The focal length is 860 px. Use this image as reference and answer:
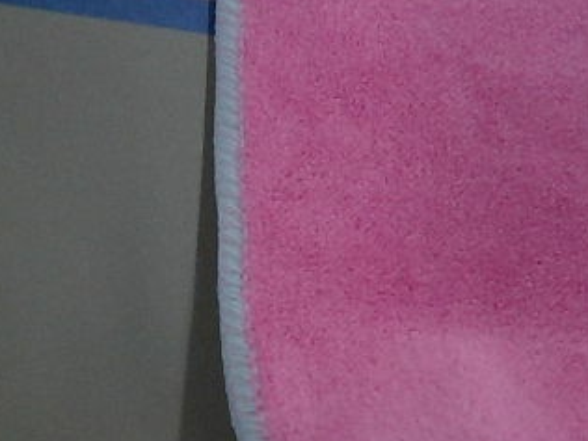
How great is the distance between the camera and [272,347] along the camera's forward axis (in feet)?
0.719

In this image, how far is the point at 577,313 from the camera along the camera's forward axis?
9.32 inches

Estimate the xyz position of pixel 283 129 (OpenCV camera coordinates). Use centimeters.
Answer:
(-0.3, -2.5, 23.8)

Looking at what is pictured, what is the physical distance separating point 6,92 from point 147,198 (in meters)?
0.043

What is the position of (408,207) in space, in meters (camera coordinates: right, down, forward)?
(0.031, -0.004, 0.236)

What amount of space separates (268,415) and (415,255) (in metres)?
0.058

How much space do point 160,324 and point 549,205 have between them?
0.372ft

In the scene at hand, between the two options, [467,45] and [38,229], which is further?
[467,45]

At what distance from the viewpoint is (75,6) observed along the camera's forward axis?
0.777 feet

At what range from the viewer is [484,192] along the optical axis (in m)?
0.241

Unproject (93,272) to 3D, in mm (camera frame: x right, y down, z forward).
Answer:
(-49, 13, 222)

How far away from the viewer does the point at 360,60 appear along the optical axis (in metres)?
0.247

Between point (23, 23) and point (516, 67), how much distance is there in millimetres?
136

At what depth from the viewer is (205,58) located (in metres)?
0.241

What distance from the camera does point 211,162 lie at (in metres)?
0.234

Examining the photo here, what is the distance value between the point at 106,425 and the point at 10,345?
0.030 m

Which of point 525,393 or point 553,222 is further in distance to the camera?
point 553,222

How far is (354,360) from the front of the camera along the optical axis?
217mm

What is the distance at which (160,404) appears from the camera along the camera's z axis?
21.8 cm

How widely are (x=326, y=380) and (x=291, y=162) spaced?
0.060 meters

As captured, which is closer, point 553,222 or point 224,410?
point 224,410
